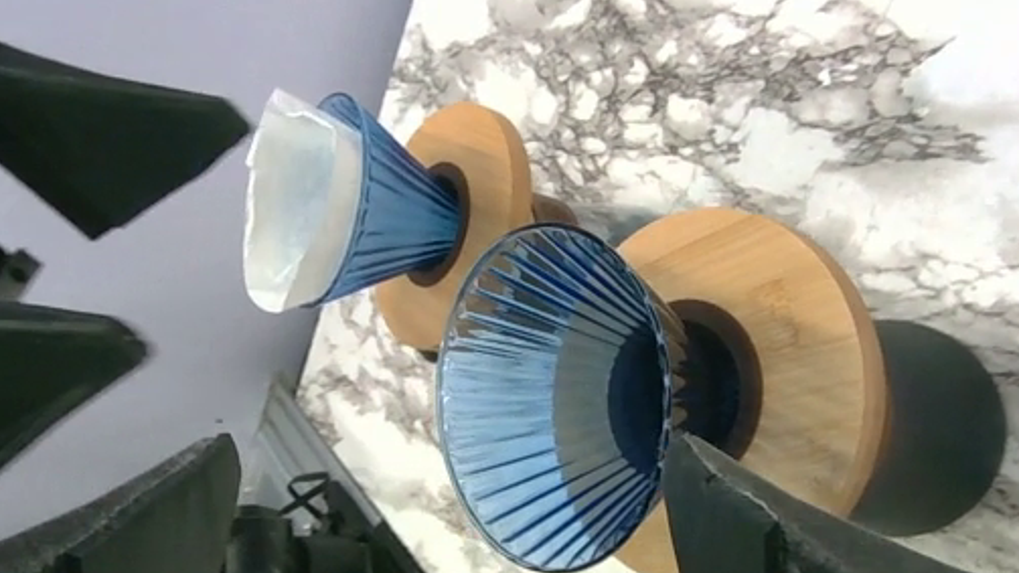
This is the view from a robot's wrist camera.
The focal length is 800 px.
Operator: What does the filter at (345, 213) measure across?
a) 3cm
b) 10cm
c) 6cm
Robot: b) 10cm
